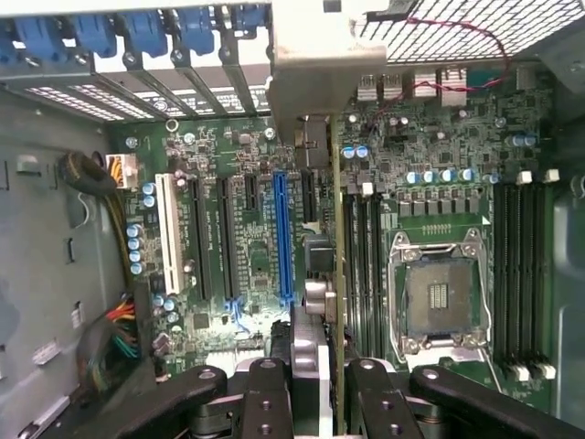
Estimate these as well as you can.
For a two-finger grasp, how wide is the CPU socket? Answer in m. 0.075 metres
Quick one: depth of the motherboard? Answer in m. 0.255 metres
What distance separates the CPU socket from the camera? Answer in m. 0.275 metres
